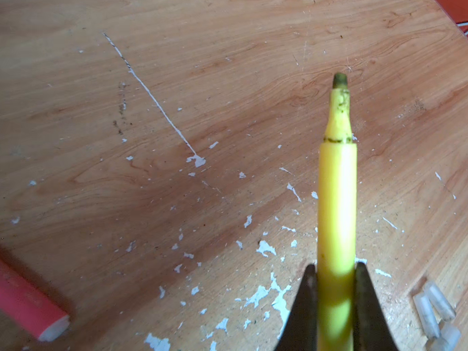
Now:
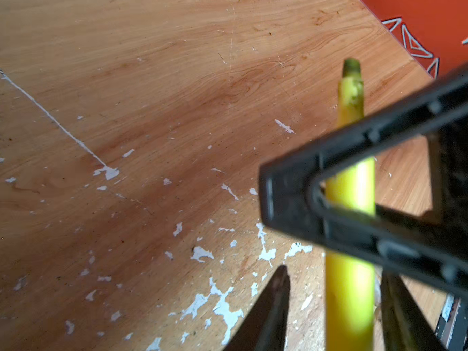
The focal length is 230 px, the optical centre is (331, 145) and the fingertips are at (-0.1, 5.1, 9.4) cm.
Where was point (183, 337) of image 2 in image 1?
[245, 324]
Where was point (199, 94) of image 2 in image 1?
[274, 94]
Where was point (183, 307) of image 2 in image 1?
[247, 295]
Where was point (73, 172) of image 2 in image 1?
[172, 157]
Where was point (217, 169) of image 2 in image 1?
[284, 169]
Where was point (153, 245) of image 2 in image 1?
[227, 233]
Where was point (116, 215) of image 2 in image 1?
[201, 200]
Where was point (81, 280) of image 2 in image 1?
[172, 253]
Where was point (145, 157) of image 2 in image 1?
[226, 150]
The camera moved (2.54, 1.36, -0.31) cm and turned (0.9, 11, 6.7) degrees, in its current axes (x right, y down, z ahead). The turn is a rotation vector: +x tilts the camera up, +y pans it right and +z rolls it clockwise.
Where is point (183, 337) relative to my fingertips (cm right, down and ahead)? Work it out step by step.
Match in image 1: (245, 324)
Lens distortion: small
Corrected for the turn = (245, 324) rotated by (-0.9, -11, -6.7) degrees = (214, 359)
Parallax in x = 214 - 183 = 31 px
Pixels from centre = 214 - 331 = -117 px
Depth = (focal length × move right - pixels from centre × move ahead) / parallax = (230 × 2.54 - (-117) × (-0.31)) / 31 = (584.2 - 36.27) / 31 = 547.93 / 31 = 17.7 cm
Right of the camera ≈ -11.4 cm
Down from the camera ≈ 13.9 cm
From the fingertips = (right, down, depth) - fingertips = (-11.4, 13.9, 17.7) - (-0.1, 5.1, 9.4) = (-11.3, 8.8, 8.3) cm
Is that point where the fingertips would close? no
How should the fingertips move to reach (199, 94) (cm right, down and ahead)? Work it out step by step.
Match in image 1: (274, 94)
Lens distortion: small
Corrected for the turn = (274, 94) rotated by (-0.9, -11, -6.7) degrees = (219, 104)
Parallax in x = 219 - 199 = 20 px
Pixels from centre = 219 - 331 = -112 px
Depth = (focal length × move right - pixels from centre × move ahead) / parallax = (230 × 2.54 - (-112) × (-0.31)) / 20 = (584.2 - 34.72) / 20 = 549.48 / 20 = 27.5 cm
Right of the camera ≈ -15.9 cm
Down from the camera ≈ -5.7 cm
From the fingertips = (right, down, depth) - fingertips = (-15.9, -5.7, 27.5) - (-0.1, 5.1, 9.4) = (-15.8, -10.8, 18.1) cm
Is that point where the fingertips would close? no
